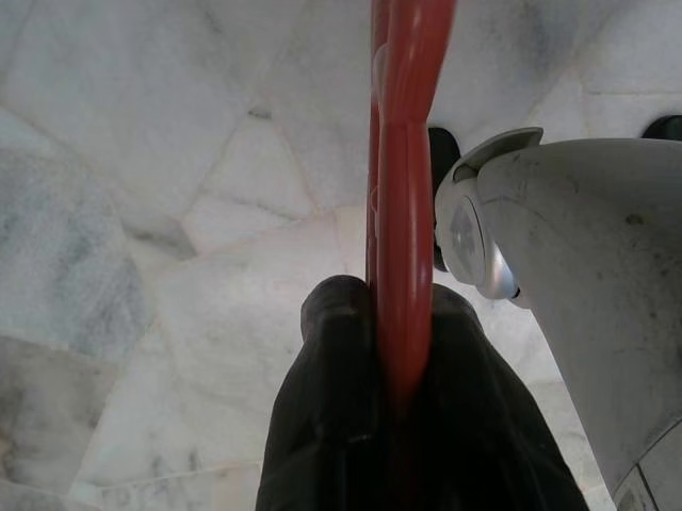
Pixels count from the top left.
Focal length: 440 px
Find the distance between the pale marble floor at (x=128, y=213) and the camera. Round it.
26in

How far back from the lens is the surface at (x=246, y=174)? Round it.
25in

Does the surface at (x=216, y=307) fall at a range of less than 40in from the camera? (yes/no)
yes

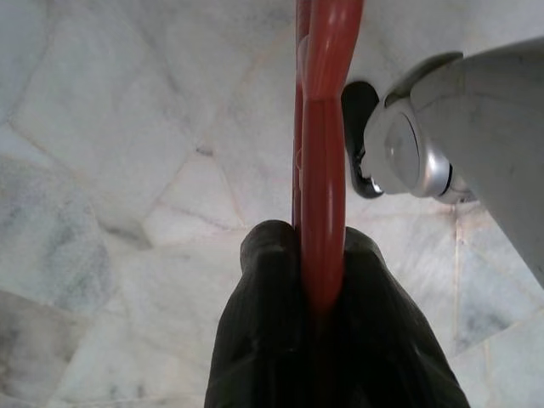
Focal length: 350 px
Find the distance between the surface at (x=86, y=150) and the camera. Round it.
26in

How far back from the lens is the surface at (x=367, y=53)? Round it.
22in

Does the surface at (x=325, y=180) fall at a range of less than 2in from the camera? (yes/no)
no

